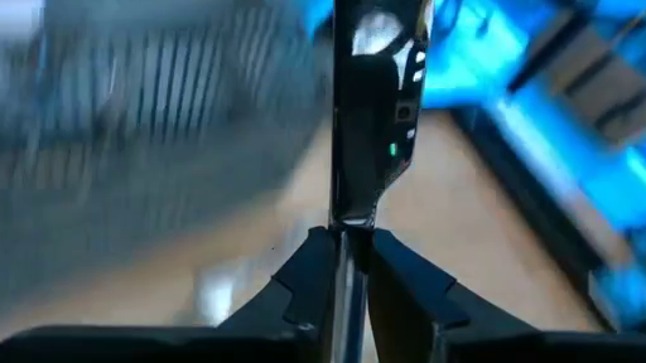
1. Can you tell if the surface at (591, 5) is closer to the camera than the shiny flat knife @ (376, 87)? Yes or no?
no
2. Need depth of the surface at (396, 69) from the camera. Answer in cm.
approximately 8.4 cm
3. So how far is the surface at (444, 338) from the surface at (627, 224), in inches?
approximately 27.9 in
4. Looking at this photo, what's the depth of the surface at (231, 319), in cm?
approximately 6.2 cm
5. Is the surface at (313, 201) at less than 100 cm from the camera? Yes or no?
yes
